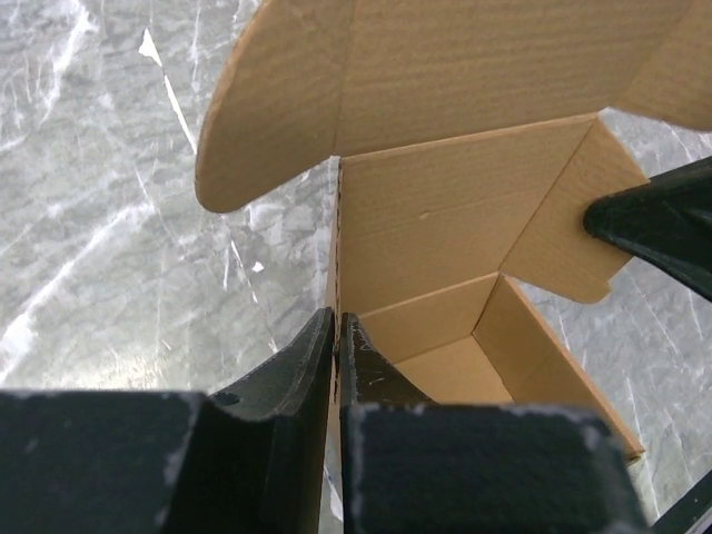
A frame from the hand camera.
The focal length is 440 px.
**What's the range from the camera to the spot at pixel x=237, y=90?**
The depth is 8.7 cm.

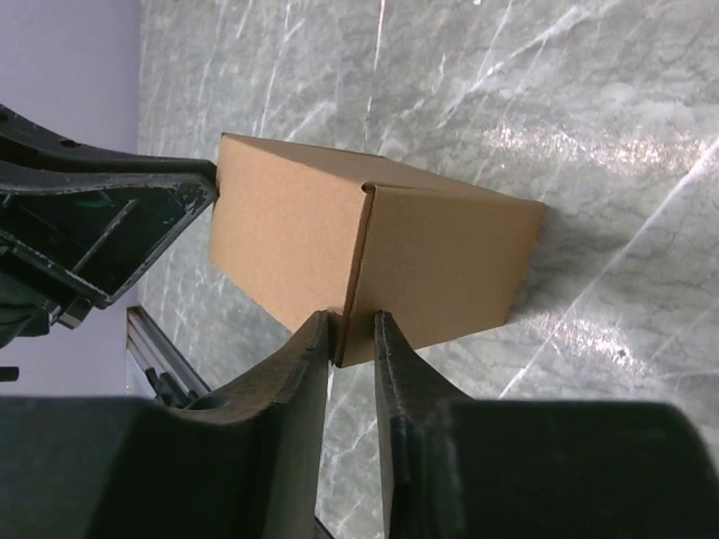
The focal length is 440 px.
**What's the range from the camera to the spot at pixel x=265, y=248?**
The depth is 17.4 cm.

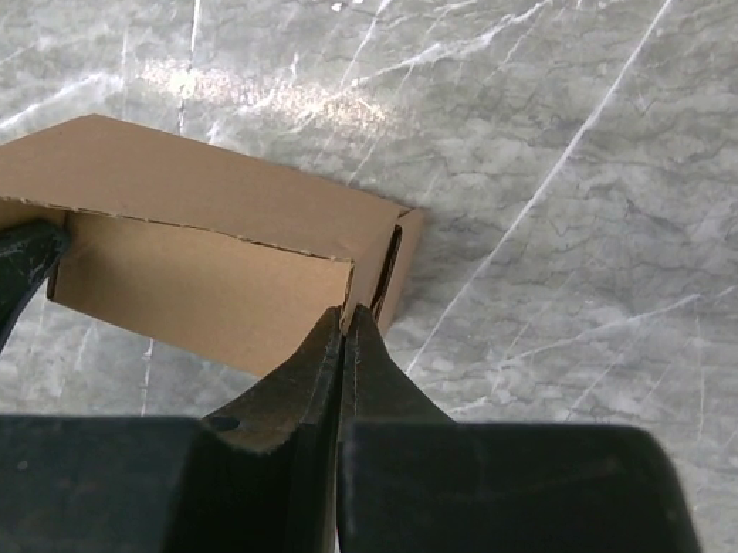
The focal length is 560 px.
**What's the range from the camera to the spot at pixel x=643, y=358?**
The depth is 25.7 cm.

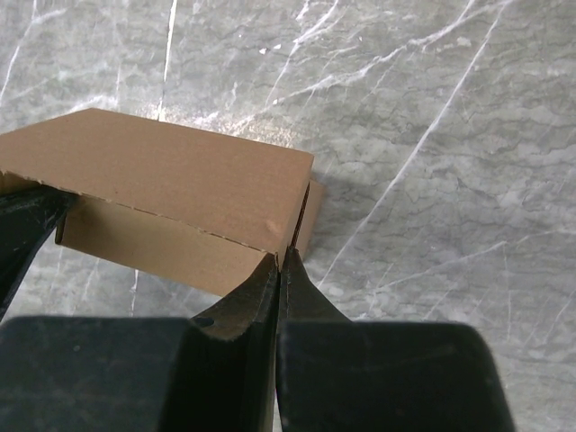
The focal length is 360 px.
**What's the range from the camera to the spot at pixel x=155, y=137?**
The depth is 16.7 cm.

